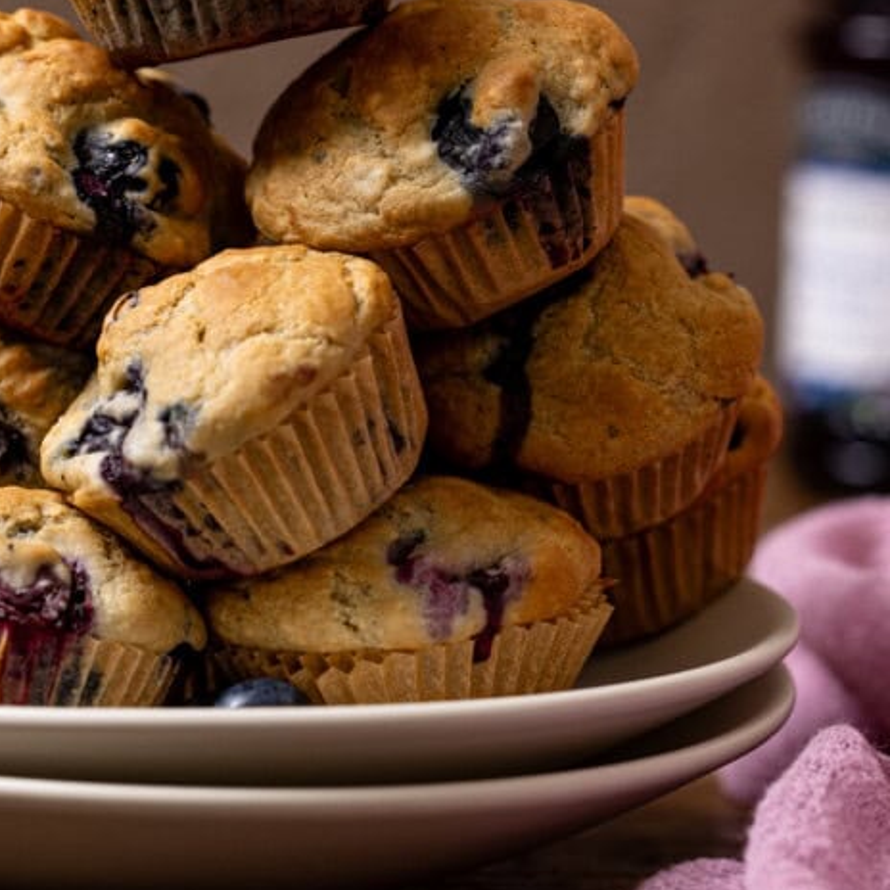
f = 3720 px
How far is the white ceramic plate near (167, 831) from where the picture was taken?
605 mm

Along the viewing direction, how far away is the stacked plate near (167, 766)?
613 mm

The surface at (31, 557) to the white ceramic plate near (167, 831), how far?
60 mm

Can you measure the paper muffin liner near (436, 662) to the stacked plate near (167, 766)?
57 mm

what's the real distance the surface at (60, 804) to the surface at (252, 668)
62 mm

Quick one: depth of the paper muffin liner near (436, 662)?
643 mm

